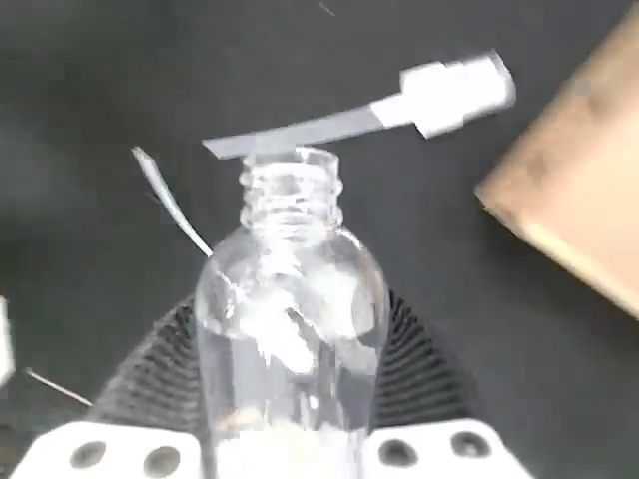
Is the separation between the cardboard box at [569, 200] and the camera under 10 inches? -> yep
Estimate depth: the spot at [397, 377]. In inches, please. A rough figure will do. Tell me briefly. -> Maybe 4 inches.
Can you measure the cardboard box at [569, 200] to the spot at [413, 224]? In inches, please. A rough figure will do. Tell me briefly. -> Approximately 3 inches.
How far is the spot at [51, 200] from where the picture was taken? In inches, please. A rough figure will do. Tell me briefly. -> I'd estimate 9 inches.
Is the spot at [413, 224] more remote from the camera than the spot at [458, 375]? -> yep
